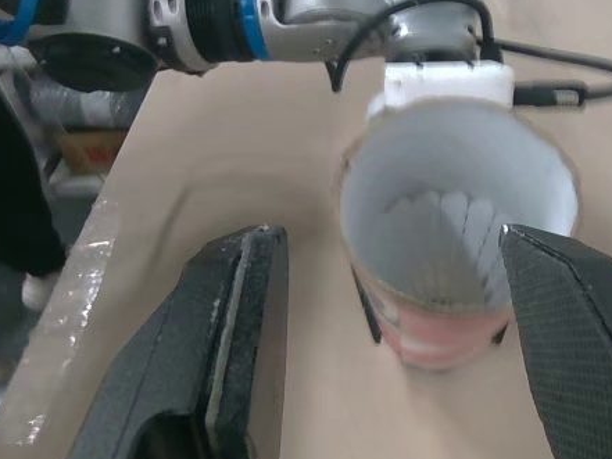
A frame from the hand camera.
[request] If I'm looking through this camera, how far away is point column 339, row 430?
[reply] Seen from the camera, point column 339, row 430 lies at a depth of 25 cm.
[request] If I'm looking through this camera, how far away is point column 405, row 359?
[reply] Seen from the camera, point column 405, row 359 lies at a depth of 26 cm.
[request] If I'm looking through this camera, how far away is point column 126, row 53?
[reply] Seen from the camera, point column 126, row 53 lies at a depth of 31 cm.
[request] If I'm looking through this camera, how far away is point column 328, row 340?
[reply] Seen from the camera, point column 328, row 340 lies at a depth of 28 cm.
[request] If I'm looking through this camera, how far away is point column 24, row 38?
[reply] Seen from the camera, point column 24, row 38 lies at a depth of 30 cm.
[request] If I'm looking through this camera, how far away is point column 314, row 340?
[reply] Seen from the camera, point column 314, row 340 lies at a depth of 29 cm.
